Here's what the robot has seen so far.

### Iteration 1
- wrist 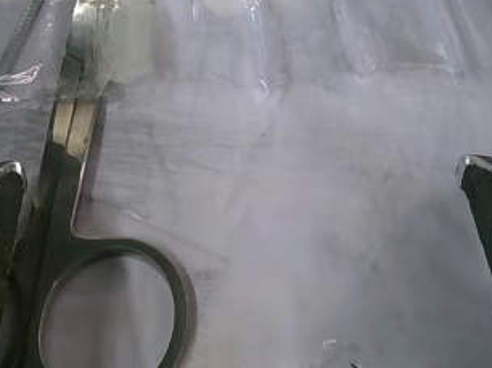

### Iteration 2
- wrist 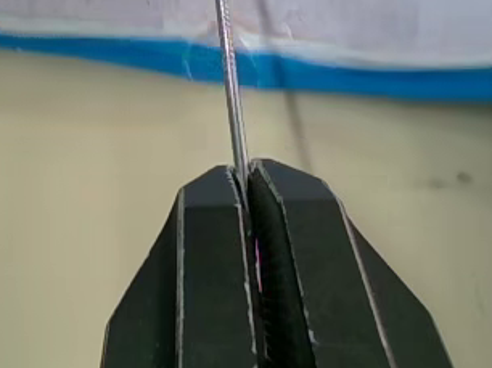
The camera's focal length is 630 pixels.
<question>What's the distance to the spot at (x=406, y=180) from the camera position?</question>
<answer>roughly 16.0 cm</answer>
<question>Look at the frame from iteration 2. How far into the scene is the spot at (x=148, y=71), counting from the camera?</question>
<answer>roughly 15.1 cm</answer>
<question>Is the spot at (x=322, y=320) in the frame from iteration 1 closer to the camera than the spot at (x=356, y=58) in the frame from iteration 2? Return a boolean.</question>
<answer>true</answer>
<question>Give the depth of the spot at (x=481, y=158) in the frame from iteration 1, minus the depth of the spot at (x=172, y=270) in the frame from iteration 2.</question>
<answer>3.2 cm</answer>
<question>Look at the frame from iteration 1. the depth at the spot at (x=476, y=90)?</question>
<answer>roughly 12.4 cm</answer>
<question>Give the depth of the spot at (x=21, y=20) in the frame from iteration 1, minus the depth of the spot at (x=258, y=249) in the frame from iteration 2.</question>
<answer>6.0 cm</answer>
